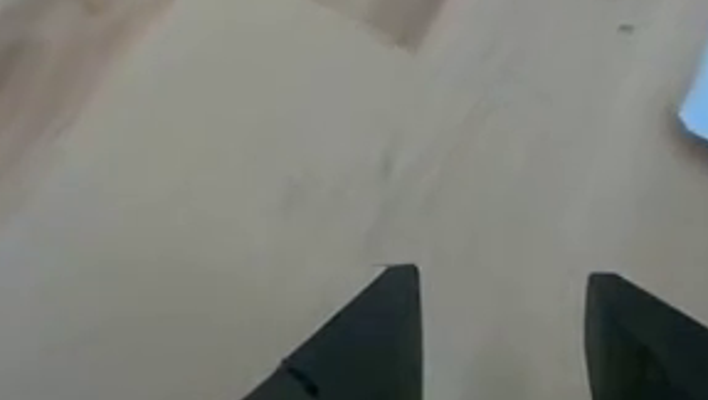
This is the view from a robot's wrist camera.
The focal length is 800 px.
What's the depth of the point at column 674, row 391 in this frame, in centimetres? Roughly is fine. I'd say 7 centimetres.
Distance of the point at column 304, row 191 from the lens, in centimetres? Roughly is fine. About 14 centimetres from the camera.
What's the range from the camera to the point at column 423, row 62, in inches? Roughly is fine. Approximately 6 inches.
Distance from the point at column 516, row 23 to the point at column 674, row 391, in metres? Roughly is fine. I'd say 0.09 metres.
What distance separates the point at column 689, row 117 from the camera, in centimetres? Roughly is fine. Depth: 14 centimetres.
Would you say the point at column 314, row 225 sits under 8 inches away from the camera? Yes.
